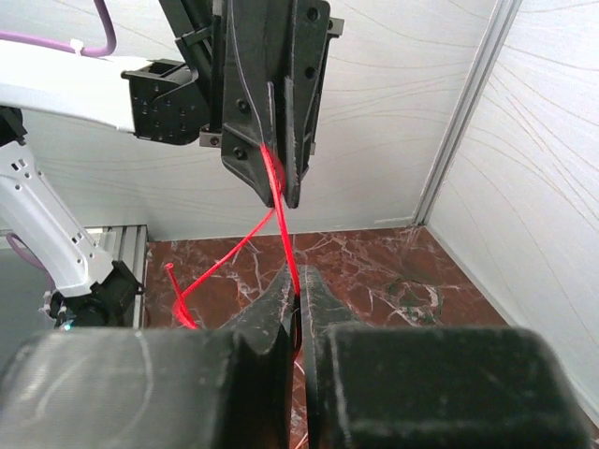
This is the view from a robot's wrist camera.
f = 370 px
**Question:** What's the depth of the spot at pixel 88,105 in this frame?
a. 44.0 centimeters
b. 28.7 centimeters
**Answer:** b. 28.7 centimeters

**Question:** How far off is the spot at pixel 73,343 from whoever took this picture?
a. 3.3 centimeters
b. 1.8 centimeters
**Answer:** a. 3.3 centimeters

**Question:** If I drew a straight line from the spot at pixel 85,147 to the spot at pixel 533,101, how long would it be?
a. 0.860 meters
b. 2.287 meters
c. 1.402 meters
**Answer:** a. 0.860 meters

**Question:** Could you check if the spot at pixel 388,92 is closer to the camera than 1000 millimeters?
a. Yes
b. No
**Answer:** a. Yes

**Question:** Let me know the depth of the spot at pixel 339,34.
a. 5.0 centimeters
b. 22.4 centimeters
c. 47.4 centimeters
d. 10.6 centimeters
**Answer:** b. 22.4 centimeters

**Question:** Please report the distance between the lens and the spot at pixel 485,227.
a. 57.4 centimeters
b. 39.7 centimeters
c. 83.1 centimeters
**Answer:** c. 83.1 centimeters

